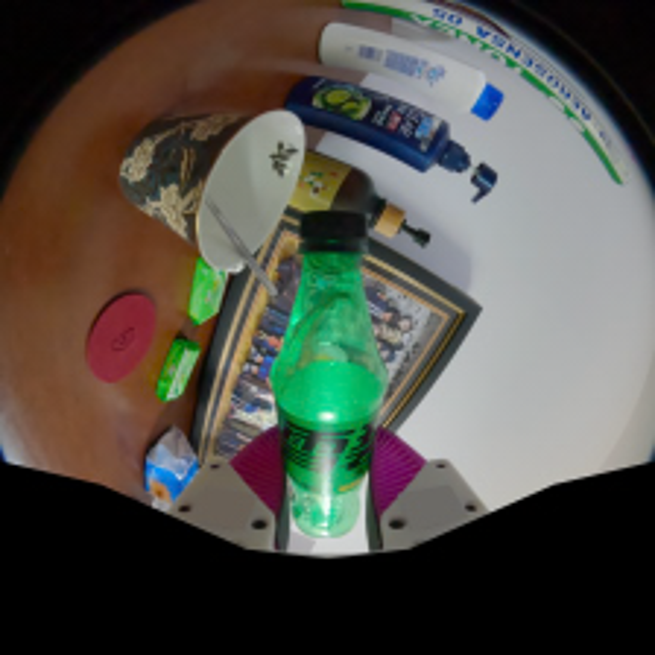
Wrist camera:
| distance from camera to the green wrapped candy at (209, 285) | 259 mm |
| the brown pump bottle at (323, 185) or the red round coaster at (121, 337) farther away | the brown pump bottle |
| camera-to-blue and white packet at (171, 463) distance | 288 mm |
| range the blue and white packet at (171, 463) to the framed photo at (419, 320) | 443 mm |
